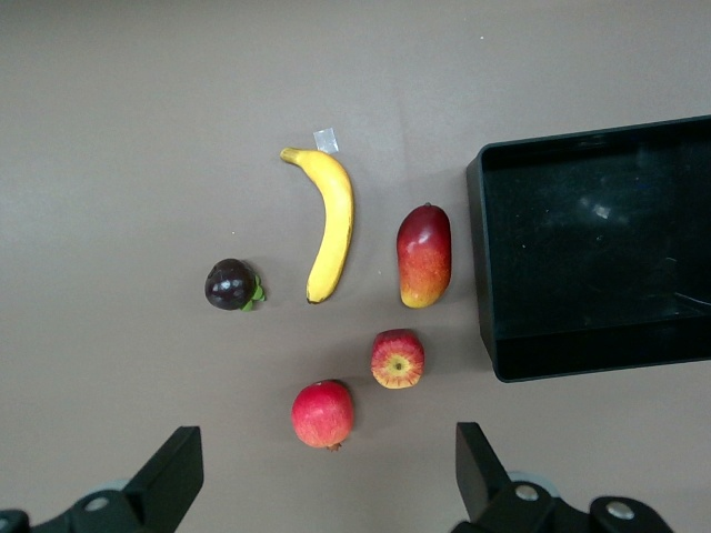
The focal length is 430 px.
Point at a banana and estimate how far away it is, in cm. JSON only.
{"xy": [324, 171], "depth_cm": 49.6}
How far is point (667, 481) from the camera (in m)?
0.560
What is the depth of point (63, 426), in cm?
60.9
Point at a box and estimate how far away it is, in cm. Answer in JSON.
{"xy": [591, 221], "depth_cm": 51.5}
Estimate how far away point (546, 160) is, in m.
0.506
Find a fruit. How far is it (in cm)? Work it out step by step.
Pixel: (423, 233)
Edges: (423, 205), (423, 307)
Span in the image = 307 - 205 = 102 px
Physical span: about 11.7 cm
Depth = focal length * physical span / span in the image = 430 * 11.7 / 102 = 49.3 cm
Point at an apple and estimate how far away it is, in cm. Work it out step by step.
Pixel: (398, 352)
Edges: (397, 329), (397, 388)
Span in the image = 388 - 329 = 59 px
Physical span: about 6.9 cm
Depth = focal length * physical span / span in the image = 430 * 6.9 / 59 = 50.3 cm
